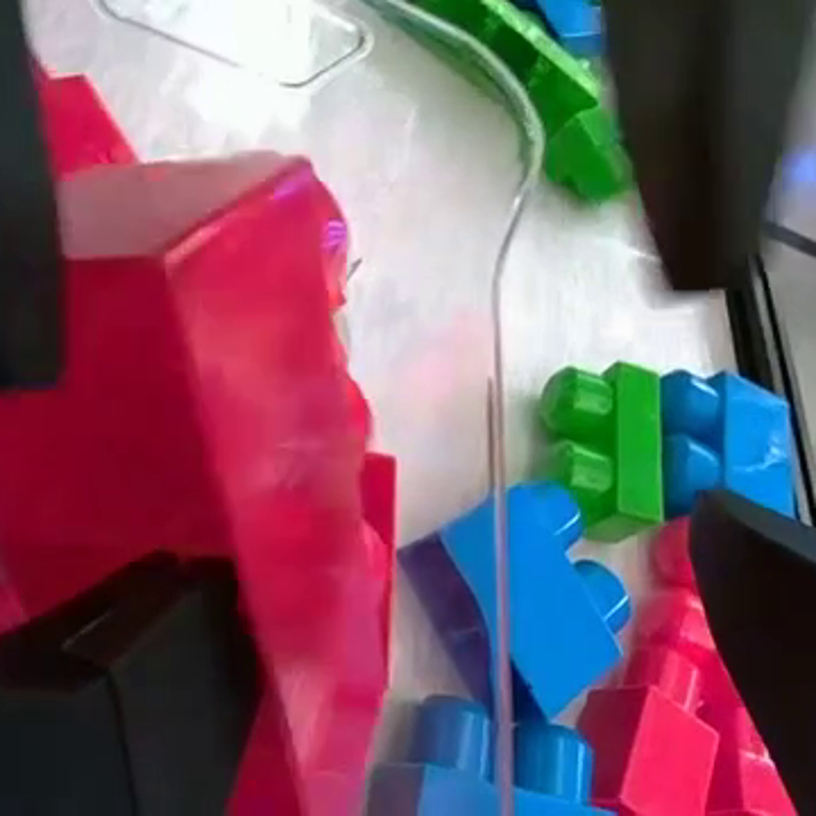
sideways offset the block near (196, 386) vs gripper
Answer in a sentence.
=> To be in line with the block near (196, 386), the fingertips should slide 0.032 m to the left.
